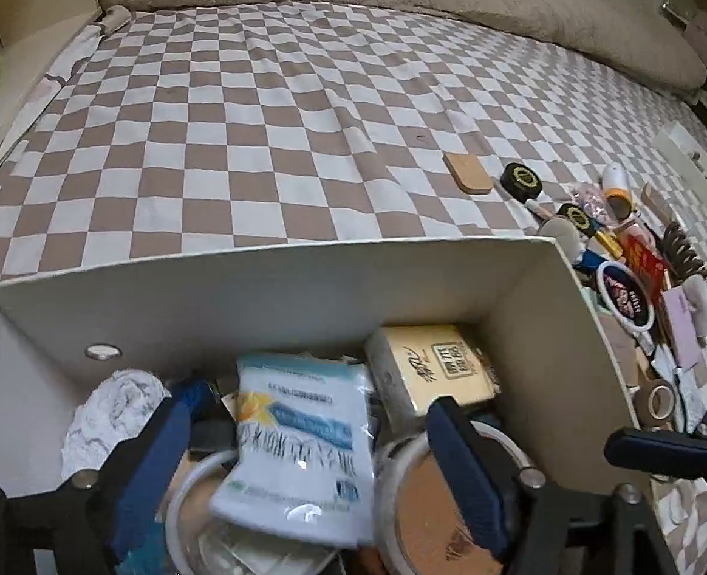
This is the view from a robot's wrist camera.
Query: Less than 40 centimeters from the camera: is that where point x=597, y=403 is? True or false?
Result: True.
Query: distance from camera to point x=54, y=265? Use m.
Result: Approximately 0.216 meters.
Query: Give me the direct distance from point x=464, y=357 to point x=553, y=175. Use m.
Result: Approximately 0.336 meters.
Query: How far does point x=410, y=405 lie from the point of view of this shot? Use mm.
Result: Approximately 173 millimeters.
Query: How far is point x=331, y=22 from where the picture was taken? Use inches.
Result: Approximately 21.3 inches.
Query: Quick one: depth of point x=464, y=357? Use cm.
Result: Approximately 20.6 centimeters.
